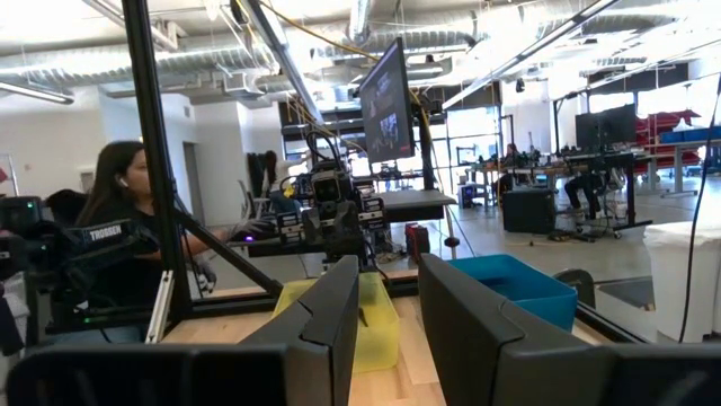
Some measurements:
- Is the surface at (231, 96) out past 1000 cm from the camera?
= No.
- Estimate, in the real 3D scene, the distance from the surface at (628, 289) to the surface at (154, 171). (in centimeters) Leave out the unit.
= 321
- Which one's nearer, the surface at (438, 19) or the surface at (154, 171)?
= surface at (154, 171)
- I'm wondering how far the surface at (231, 96) is from the surface at (571, 129). (in centimeters) Leave out the unit.
= 472
- Estimate the real-world distance between the surface at (382, 31) and the surface at (438, 19). (in centimeters) Leave out the unit.
= 62
- Range to the surface at (382, 31) in centimeters? Leave out the unit.
= 394
- how far past the surface at (628, 289) is the surface at (571, 129), depth-wise
(in centimeters) Leave out the unit.
= 234
- How far back from the lens is the surface at (72, 51) in centimeters? Leave out the unit.
= 368
